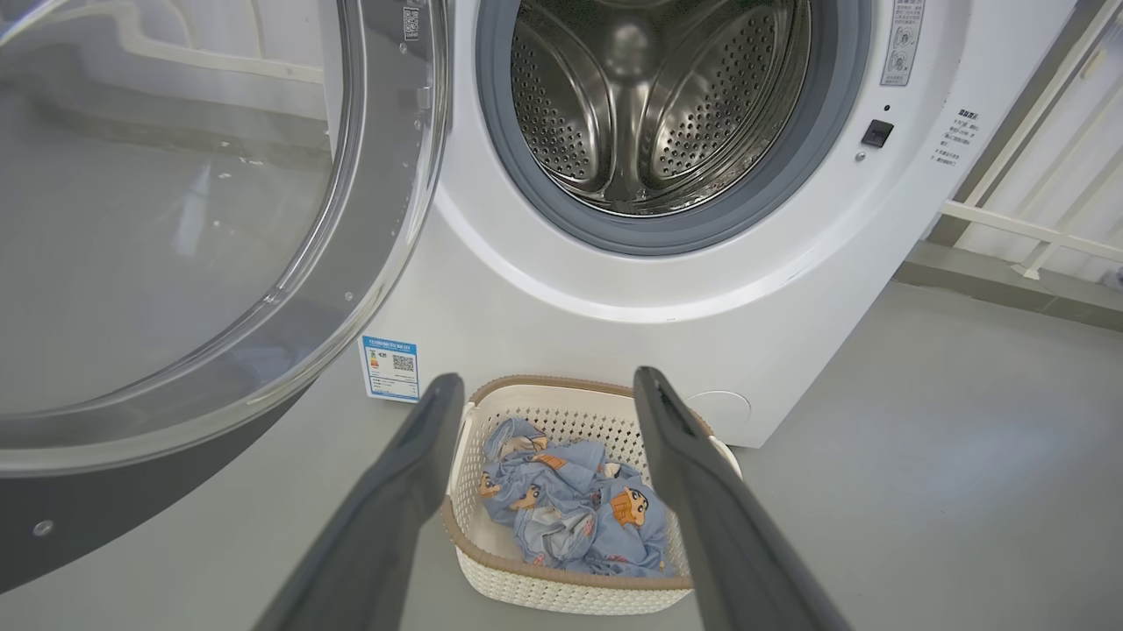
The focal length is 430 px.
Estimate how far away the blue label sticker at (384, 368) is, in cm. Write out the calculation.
True size ≈ 6.8 cm
Edges: (365, 370), (417, 367)
Size in the image = √((417 - 365)² + (370 - 367)²) = 52 px
Depth = focal length · true size / size in the image = 430 · 6.8 / 52 = 56.2 cm
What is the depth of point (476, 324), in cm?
49.0
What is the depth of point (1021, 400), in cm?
86.8
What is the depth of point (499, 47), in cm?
33.3
